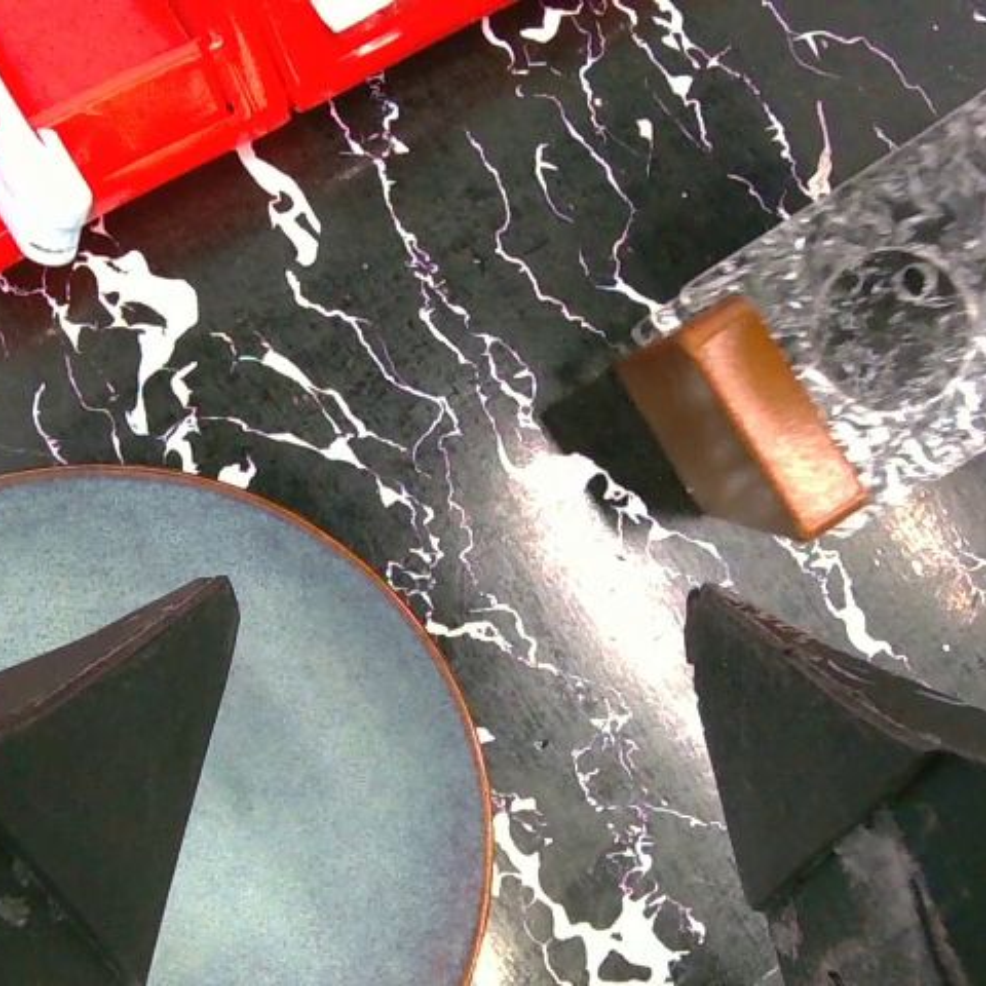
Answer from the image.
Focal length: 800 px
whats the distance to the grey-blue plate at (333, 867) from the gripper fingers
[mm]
128

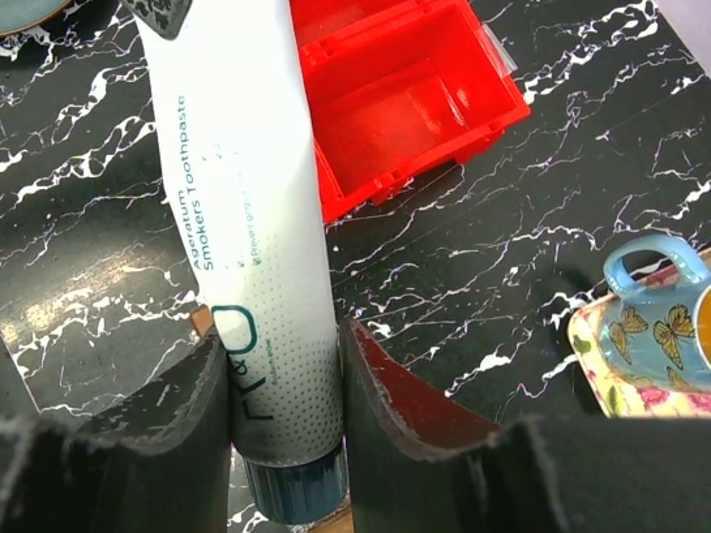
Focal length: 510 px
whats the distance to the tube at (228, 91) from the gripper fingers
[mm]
72

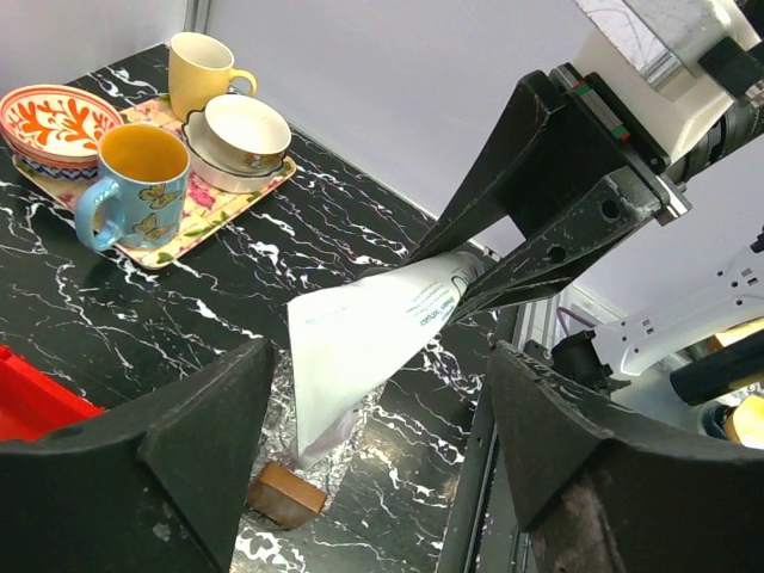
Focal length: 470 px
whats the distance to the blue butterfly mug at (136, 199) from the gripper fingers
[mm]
412

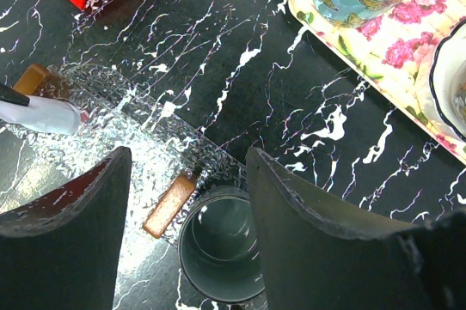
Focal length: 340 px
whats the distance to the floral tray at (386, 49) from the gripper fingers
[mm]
331

